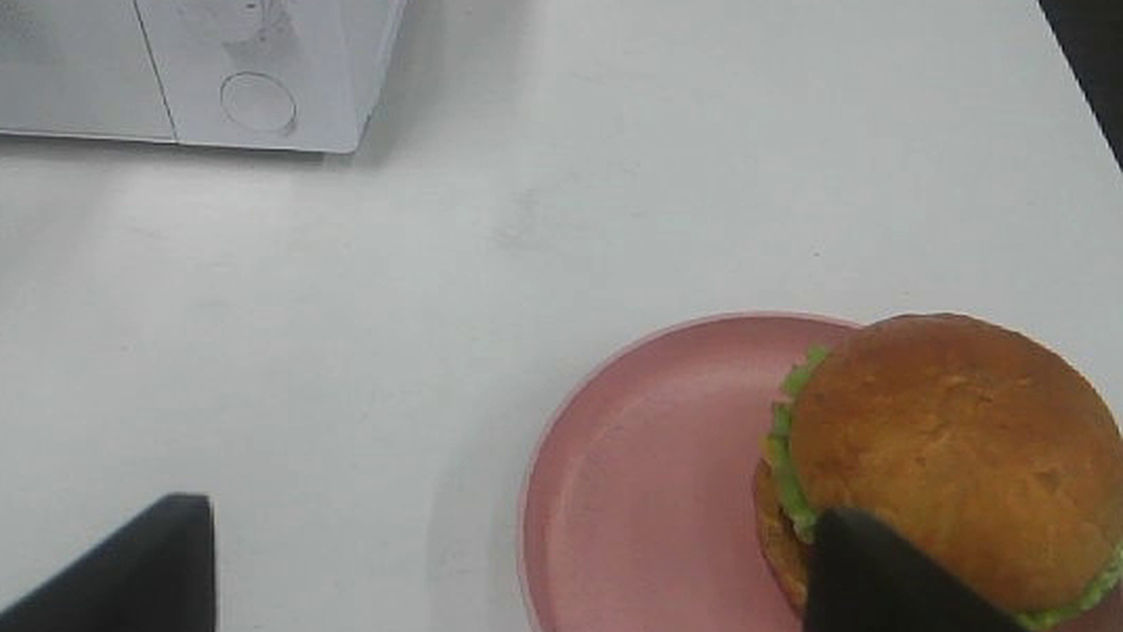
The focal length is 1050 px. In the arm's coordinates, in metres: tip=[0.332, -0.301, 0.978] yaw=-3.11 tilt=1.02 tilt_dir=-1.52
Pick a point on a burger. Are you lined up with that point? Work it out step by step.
Burger: pixel (954, 446)
Spot straight below the gripper: below the picture
Gap right in the picture ≈ 0.116 m
Gap up in the picture ≈ 0.092 m
Picture right, in the arm's axes = (cos(yaw), sin(yaw)) = (cos(-3.11), sin(-3.11)) = (-1.000, -0.032)
Picture up, in the arm's axes = (-sin(yaw), cos(yaw)) = (0.032, -1.000)
Move = gap right × picture right + gap up × picture up = 0.116 × (-1.000, -0.032) + 0.092 × (0.032, -1.000) = (-0.113, -0.096) m
Goal = tip + move = (0.332, -0.301) + (-0.113, -0.096) = (0.219, -0.397) m
Length of the move = √((-0.113)² + (-0.096)²) = 0.148 m
Lined up (within 0.02 m)? 0.148 ≥ 0.02, so no
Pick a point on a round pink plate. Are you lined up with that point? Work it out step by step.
Round pink plate: pixel (639, 561)
Spot straight below the gripper: below the picture
Gap right in the picture ≈ 0.041 m
Gap up in the picture ≈ 0.109 m
Picture right, in the arm's axes = (cos(yaw), sin(yaw)) = (cos(-3.11), sin(-3.11)) = (-1.000, -0.032)
Picture up, in the arm's axes = (-sin(yaw), cos(yaw)) = (0.032, -1.000)
Move = gap right × picture right + gap up × picture up = 0.041 × (-1.000, -0.032) + 0.109 × (0.032, -1.000) = (-0.038, -0.110) m
Goal = tip + move = (0.332, -0.301) + (-0.038, -0.110) = (0.294, -0.411) m
Length of the move = √((-0.038)² + (-0.110)²) = 0.116 m
Lined up (within 0.02 m)? 0.116 ≥ 0.02, so no
